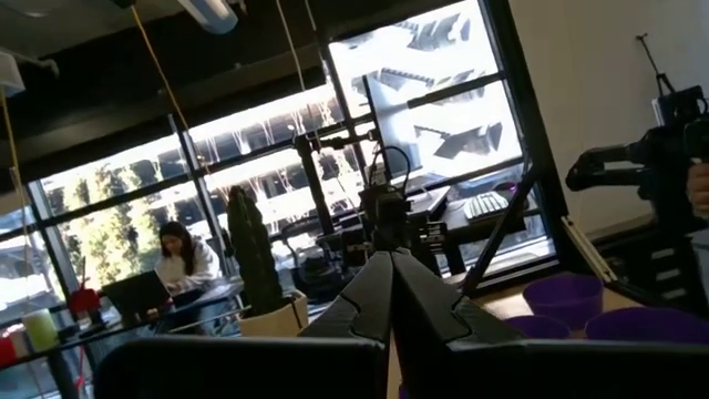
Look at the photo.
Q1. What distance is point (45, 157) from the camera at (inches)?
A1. 119.3in

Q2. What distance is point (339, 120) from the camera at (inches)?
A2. 121.3in

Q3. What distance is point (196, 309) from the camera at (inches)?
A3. 71.0in

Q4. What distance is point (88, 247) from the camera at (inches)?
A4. 124.8in

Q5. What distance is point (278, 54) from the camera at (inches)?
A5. 109.2in

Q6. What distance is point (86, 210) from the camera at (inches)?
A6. 124.2in

